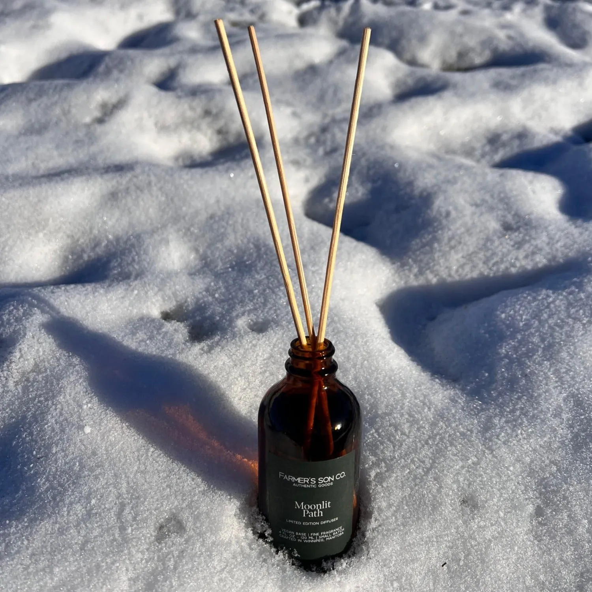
> What's the 3D distance the reed stick @ (259, 179) to the green label @ (311, 505)? Roughly is fine. Don't use digits.
Sixteen centimetres
> Depth-wise, how much farther is point (108, 304) than the green label @ (311, 505)? Roughly is fine. Don't use digits.
Fourteen centimetres
> Give me the range from the camera to the reed stick @ (259, 179). Roughly is fine. Don't use digits.
Forty-four centimetres
> Work out how far point (108, 304) is from point (130, 268). Roughly is fine. Don't use digits.
Five centimetres
> Tell me whether point (192, 313) is closer to the camera than point (110, 448). Return a boolean.
False
> Let me know whether point (130, 268) is farther from the camera than 50 centimetres. Return a boolean.
True
